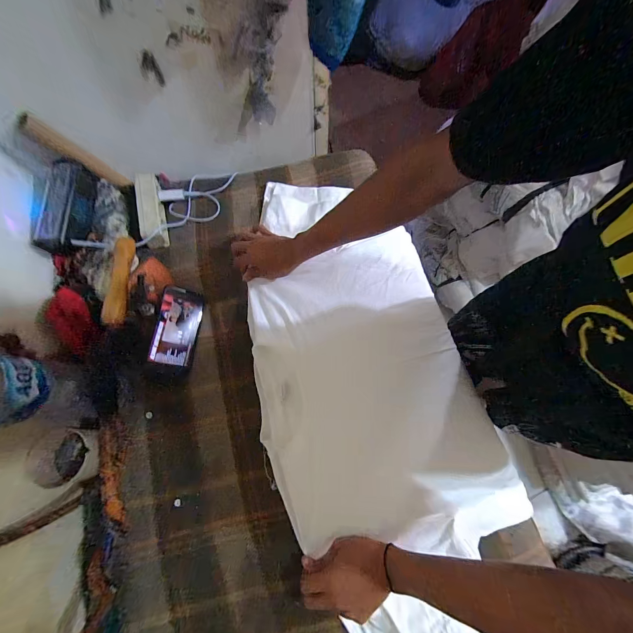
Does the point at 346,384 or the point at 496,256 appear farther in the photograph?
the point at 496,256

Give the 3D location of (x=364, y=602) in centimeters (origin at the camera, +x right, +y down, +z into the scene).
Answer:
(6.6, 39.3, 39.7)

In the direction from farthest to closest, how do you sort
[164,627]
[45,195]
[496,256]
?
[496,256] > [45,195] > [164,627]

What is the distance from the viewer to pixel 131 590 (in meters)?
0.434

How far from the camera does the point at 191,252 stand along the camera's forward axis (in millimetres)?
641

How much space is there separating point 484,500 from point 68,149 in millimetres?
986

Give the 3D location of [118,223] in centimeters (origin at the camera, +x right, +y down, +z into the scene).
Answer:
(-41.3, -19.4, 60.3)

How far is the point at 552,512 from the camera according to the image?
113.7cm

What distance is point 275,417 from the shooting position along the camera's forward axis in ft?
1.665

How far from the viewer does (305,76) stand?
0.661m

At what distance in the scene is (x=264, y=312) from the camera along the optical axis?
569 millimetres

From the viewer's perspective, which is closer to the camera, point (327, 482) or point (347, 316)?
point (327, 482)

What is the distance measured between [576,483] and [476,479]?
1095mm

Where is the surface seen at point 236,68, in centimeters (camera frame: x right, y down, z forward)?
(-16.5, -51.2, 59.5)

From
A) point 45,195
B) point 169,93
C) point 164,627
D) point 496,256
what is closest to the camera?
point 164,627

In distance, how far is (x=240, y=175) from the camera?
0.677 m

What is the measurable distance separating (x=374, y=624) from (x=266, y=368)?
40.9cm

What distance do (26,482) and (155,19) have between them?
746 millimetres

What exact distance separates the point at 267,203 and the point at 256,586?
0.712 meters

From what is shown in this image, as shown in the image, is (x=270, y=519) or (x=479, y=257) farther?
(x=479, y=257)

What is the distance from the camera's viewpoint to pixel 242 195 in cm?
69.0

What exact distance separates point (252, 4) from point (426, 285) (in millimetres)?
611

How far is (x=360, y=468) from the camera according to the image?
0.491 metres
